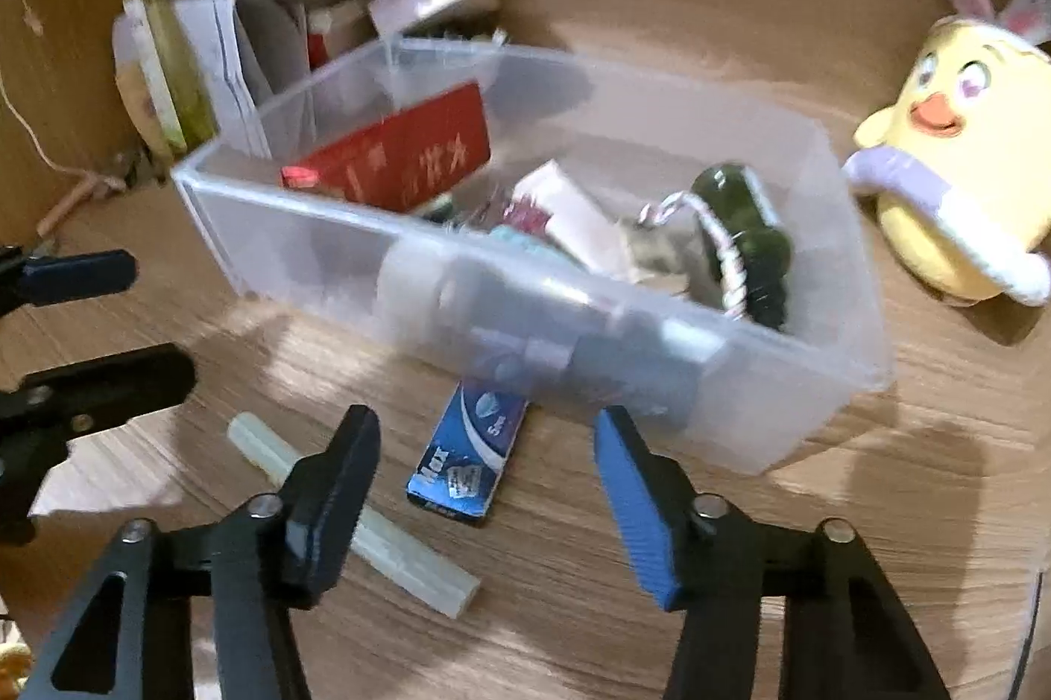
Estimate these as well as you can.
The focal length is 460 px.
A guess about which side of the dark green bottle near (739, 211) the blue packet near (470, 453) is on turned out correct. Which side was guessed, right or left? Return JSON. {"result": "left"}
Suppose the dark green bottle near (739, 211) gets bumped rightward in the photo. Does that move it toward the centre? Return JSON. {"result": "no"}
